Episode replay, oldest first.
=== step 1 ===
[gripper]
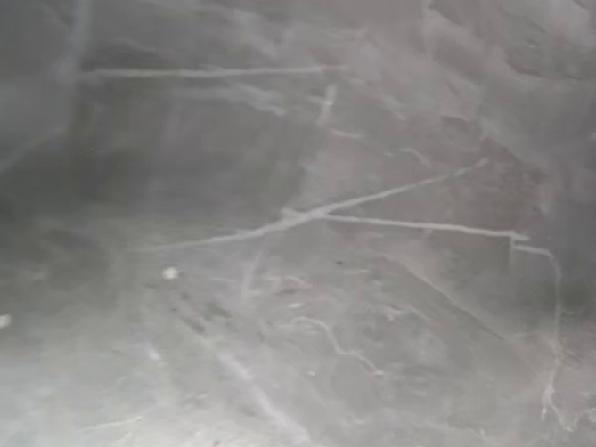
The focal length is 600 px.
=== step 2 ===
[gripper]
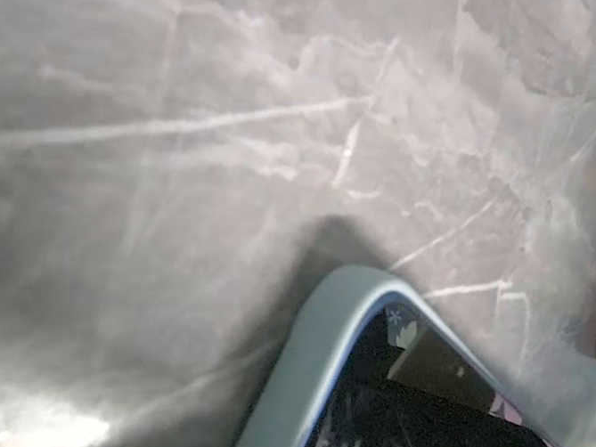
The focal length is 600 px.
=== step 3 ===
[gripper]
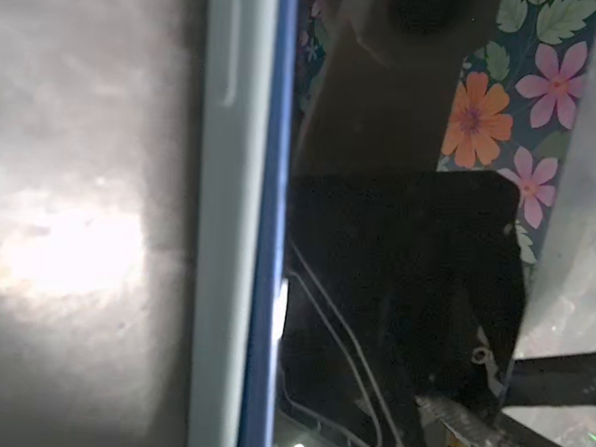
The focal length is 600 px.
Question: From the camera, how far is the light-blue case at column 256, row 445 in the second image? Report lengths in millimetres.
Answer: It's roughly 99 millimetres from the lens.

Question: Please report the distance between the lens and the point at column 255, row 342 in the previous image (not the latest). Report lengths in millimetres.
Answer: The depth is 102 millimetres.

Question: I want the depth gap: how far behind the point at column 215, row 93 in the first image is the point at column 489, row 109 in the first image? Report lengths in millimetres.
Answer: The point at column 489, row 109 in the first image is farther by 50 millimetres.

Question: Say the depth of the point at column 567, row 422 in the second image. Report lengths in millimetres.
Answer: 262 millimetres, roughly.

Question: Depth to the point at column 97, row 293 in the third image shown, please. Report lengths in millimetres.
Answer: Depth: 71 millimetres.

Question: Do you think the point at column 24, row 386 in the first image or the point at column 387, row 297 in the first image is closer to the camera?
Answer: That's the point at column 24, row 386 in the first image.

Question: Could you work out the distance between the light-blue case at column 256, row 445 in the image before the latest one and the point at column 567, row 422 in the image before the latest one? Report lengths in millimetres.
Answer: Looks like 209 millimetres.

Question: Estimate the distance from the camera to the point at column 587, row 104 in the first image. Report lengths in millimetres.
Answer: Around 223 millimetres.

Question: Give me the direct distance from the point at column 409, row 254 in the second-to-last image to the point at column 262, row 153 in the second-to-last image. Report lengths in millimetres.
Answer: About 53 millimetres, straight-line.

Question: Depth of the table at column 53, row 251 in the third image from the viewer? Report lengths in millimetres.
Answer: 64 millimetres or so.

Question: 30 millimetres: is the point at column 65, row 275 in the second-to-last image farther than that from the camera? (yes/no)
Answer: yes

